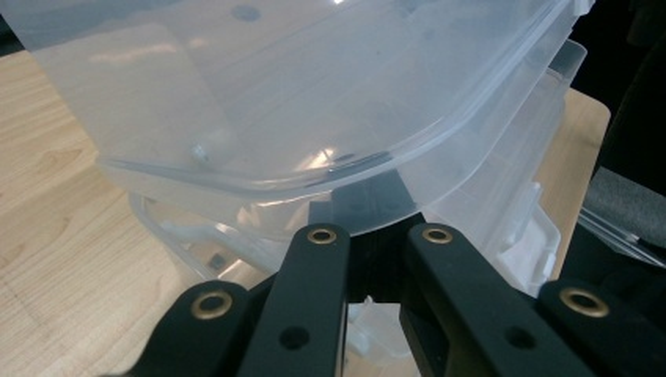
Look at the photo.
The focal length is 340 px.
more distant of the spot at pixel (236, 263) / the spot at pixel (399, 256): spot at pixel (236, 263)
viewer distance to the spot at pixel (164, 286) (metres): 0.25
depth reading for the spot at pixel (197, 288) (metres): 0.06
range to the spot at pixel (599, 200) (metres): 1.31
the spot at pixel (197, 288) to the spot at pixel (542, 311) straight line (metres): 0.06
the spot at pixel (164, 286) ↔ the spot at pixel (303, 247) distance (metres): 0.22
the spot at pixel (542, 311) observed depth (metres): 0.06
the spot at pixel (303, 247) depth estimate (metres): 0.08
